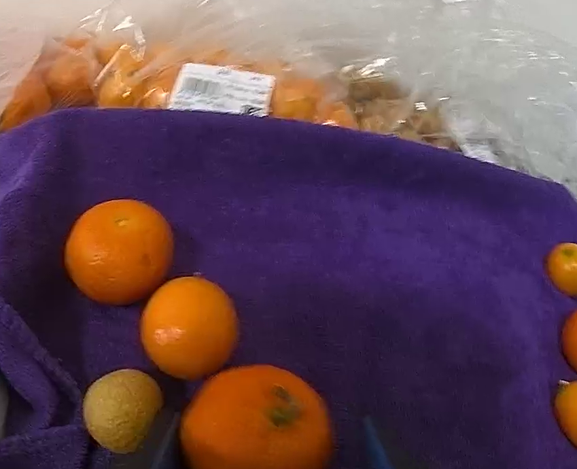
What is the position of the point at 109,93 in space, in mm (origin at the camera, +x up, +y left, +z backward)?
(92, 108, -233)

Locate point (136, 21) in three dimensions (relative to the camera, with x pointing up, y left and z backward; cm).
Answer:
(14.1, 9.3, -23.2)

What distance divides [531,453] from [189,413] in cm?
14.5

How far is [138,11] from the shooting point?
0.231 metres

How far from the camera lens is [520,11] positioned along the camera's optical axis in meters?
0.322

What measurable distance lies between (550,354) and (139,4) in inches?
12.42

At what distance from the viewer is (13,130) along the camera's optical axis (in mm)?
160

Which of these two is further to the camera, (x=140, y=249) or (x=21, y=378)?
(x=140, y=249)

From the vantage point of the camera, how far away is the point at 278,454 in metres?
0.090

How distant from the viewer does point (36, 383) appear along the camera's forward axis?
0.332 ft

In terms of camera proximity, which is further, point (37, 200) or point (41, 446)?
point (37, 200)

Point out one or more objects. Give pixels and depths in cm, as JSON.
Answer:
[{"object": "towel", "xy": [348, 222], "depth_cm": 21.1}, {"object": "big orange", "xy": [258, 438], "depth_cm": 9.1}]

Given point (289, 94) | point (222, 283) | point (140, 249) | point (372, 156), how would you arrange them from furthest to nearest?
1. point (289, 94)
2. point (372, 156)
3. point (222, 283)
4. point (140, 249)

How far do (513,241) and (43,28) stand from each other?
0.378 metres

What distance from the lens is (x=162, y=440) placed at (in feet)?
0.287

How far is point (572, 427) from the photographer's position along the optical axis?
5.58 inches

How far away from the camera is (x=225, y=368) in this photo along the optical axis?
0.137 meters

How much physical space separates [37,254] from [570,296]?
27.7 cm
